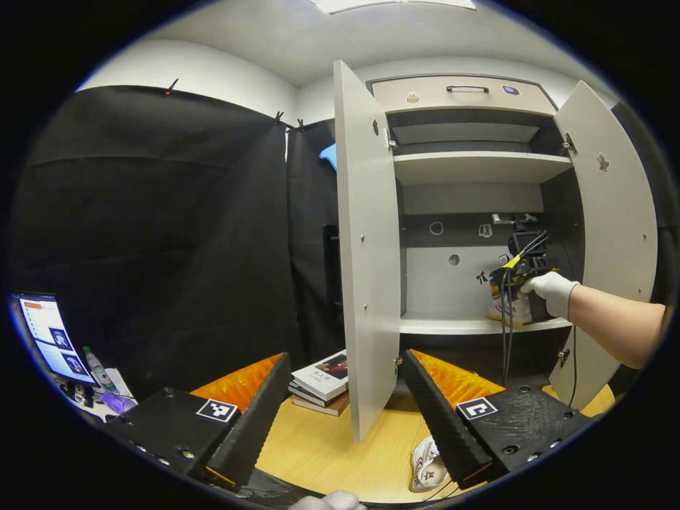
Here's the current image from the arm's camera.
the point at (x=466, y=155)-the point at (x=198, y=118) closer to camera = point at (x=466, y=155)
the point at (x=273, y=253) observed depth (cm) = 94.2
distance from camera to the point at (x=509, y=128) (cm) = 41.3
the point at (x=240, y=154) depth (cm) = 80.7
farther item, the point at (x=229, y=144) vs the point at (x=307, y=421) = point at (x=229, y=144)
